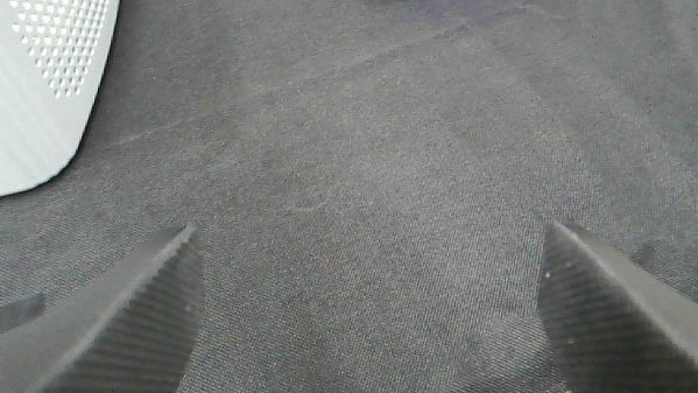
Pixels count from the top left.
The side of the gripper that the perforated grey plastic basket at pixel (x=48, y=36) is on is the left.
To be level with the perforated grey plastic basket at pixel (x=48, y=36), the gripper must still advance 11 inches.
